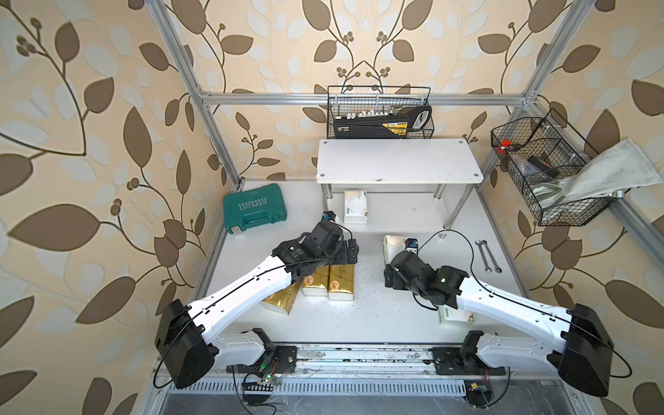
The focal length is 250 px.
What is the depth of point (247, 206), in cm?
106.9
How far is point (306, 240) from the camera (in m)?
0.590
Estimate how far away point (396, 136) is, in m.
0.876
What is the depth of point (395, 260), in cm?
65.3
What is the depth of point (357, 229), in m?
0.985
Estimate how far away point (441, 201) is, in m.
1.070
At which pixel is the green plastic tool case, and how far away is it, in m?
(263, 205), 1.069 m
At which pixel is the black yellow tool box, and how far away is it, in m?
(393, 123), 0.824 m
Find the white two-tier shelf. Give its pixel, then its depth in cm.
(400, 160), 80.5 cm
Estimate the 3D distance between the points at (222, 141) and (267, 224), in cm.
40.8
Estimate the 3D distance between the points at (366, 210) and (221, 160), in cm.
69.3
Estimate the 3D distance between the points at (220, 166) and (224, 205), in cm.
18.9
